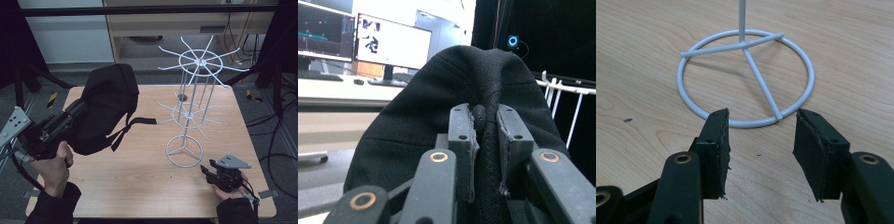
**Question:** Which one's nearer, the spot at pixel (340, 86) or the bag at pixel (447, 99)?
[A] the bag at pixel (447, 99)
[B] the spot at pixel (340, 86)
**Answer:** [A]

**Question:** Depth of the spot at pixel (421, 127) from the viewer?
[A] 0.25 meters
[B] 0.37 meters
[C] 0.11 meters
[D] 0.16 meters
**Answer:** [D]

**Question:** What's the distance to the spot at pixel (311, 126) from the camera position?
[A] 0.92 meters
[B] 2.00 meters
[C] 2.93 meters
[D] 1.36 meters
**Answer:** [D]

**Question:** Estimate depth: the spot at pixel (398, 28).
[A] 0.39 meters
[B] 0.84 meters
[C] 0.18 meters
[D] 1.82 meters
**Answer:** [D]

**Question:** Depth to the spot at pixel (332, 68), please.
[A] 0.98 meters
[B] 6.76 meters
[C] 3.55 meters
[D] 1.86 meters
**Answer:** [D]

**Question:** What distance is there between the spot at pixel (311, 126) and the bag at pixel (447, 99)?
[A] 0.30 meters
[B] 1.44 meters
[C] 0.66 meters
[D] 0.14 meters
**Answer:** [B]

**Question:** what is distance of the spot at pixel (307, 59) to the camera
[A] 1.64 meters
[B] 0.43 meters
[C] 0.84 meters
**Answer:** [A]

